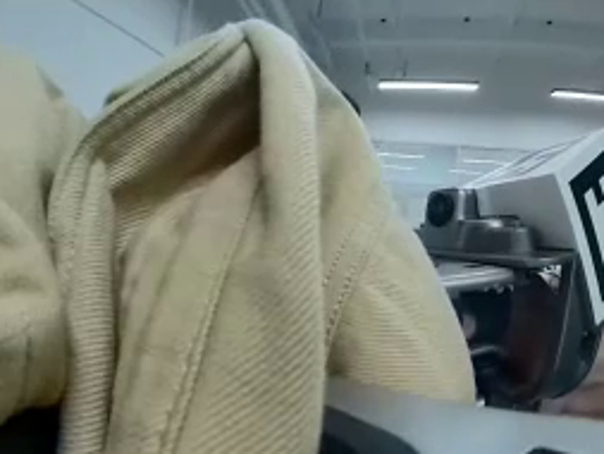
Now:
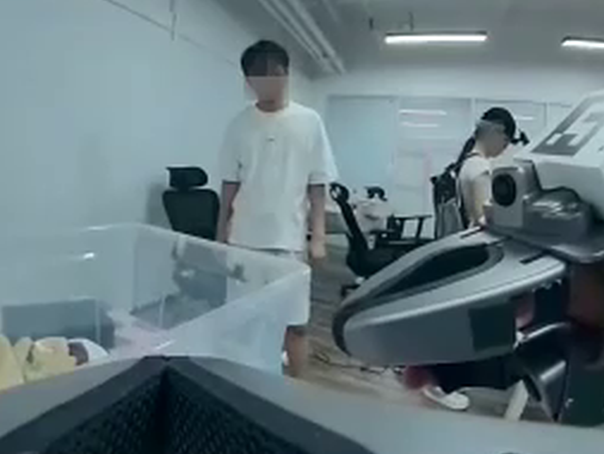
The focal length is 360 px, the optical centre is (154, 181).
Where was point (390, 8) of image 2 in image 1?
[386, 54]
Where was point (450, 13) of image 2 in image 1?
[441, 61]
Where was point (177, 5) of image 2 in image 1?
[184, 39]
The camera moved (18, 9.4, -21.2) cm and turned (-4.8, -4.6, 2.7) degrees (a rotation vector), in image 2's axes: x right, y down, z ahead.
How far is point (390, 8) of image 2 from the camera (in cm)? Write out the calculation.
Match in image 1: (386, 54)
Lens distortion: too large to triangulate
Estimated depth: about 405.9 cm
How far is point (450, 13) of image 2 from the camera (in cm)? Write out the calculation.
Match in image 1: (441, 61)
Lens distortion: too large to triangulate
Estimated depth: about 368.9 cm
